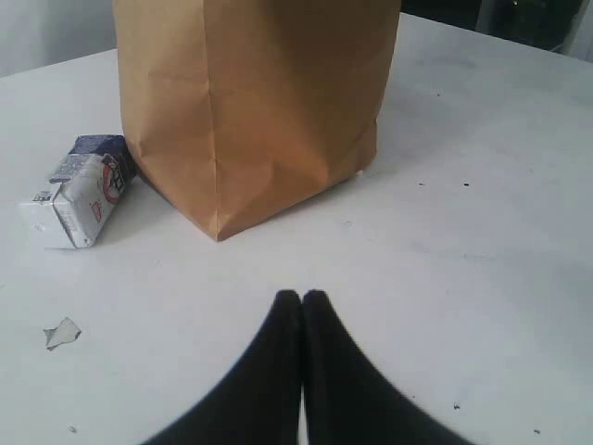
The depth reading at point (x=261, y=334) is 9.2 centimetres.
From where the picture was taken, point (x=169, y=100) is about 31.2 centimetres away.
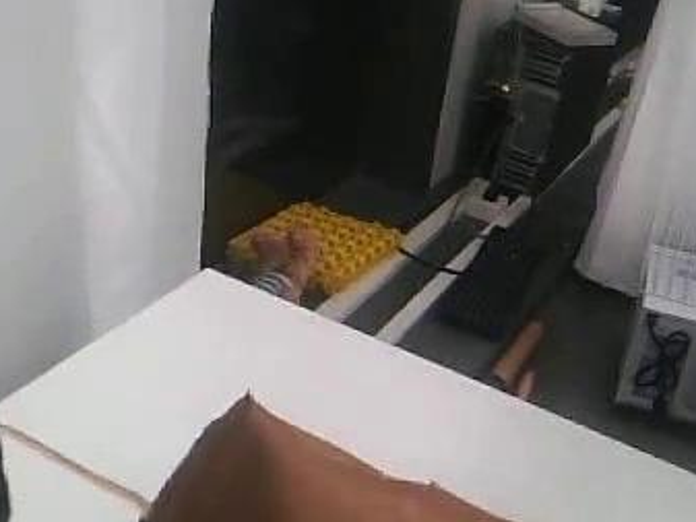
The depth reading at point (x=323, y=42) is 254.5 centimetres.
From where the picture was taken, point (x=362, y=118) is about 259.8 centimetres away.
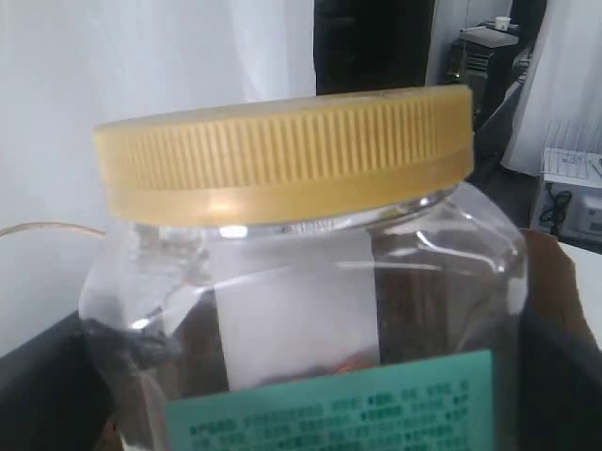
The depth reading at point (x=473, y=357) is 8.5 centimetres.
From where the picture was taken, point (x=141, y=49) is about 55.0 centimetres away.
